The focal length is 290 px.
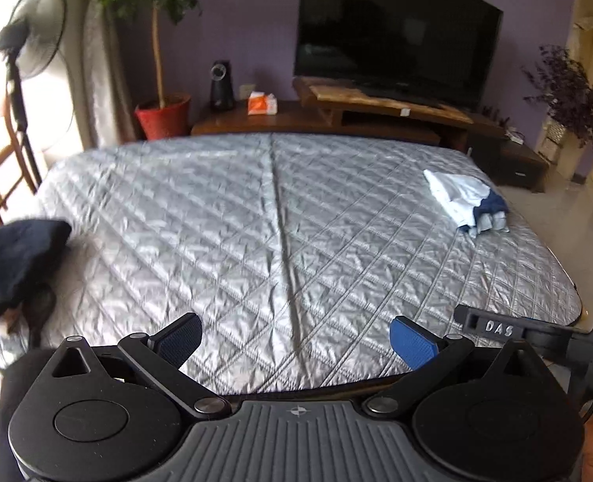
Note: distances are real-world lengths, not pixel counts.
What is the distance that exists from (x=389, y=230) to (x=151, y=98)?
1.365 meters

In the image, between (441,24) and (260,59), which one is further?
(260,59)

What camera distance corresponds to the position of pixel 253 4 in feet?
3.616

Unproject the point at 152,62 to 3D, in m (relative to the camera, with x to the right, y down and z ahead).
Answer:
(-0.733, -0.921, 1.176)

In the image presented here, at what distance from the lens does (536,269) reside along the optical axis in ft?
1.527

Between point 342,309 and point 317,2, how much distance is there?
122.8 centimetres

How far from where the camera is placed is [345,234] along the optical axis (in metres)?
0.491

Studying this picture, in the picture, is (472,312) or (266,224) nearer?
(472,312)

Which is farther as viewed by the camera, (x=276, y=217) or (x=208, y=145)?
(x=208, y=145)

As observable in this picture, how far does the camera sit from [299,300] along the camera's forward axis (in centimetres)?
38.7

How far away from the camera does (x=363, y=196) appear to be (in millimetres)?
583

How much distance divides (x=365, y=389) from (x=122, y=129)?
4.523ft

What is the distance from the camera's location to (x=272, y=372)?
310mm

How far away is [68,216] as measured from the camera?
1.579ft

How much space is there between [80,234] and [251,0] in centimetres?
134.7

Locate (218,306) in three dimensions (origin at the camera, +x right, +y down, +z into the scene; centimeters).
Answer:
(-10.2, 8.5, 37.0)

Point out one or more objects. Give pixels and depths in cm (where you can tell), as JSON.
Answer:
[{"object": "fan", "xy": [35, 38]}, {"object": "dark garment", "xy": [21, 262]}, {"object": "television", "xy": [396, 46], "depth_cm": 110.0}, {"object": "potted tree", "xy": [163, 112], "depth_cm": 103.6}]

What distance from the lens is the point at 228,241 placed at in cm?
45.9
